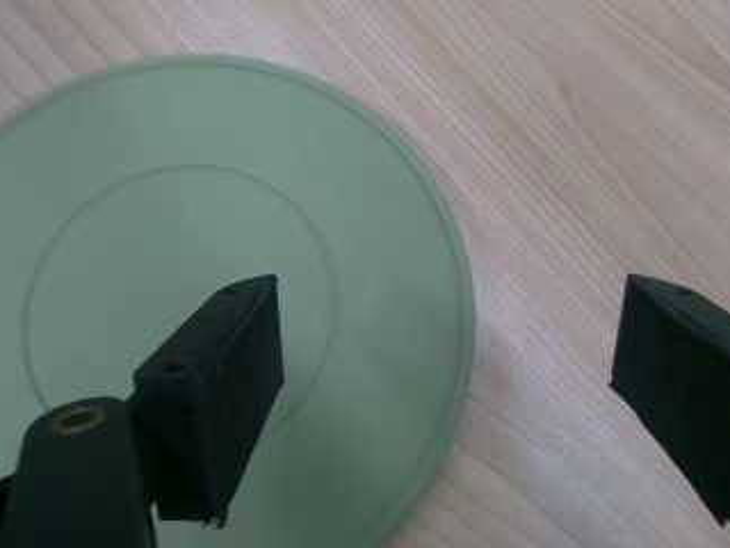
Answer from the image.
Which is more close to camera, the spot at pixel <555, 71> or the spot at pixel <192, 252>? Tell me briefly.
I'd say the spot at pixel <192, 252>.
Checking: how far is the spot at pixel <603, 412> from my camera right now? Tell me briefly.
Around 147 mm.
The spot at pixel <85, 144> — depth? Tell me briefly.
The camera is 155 mm from the spot at pixel <85, 144>.
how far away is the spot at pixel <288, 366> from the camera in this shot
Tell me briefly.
141 mm or so.
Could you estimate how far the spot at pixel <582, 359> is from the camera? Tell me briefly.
It's 150 mm away.
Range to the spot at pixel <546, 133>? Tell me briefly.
Looks like 166 mm.
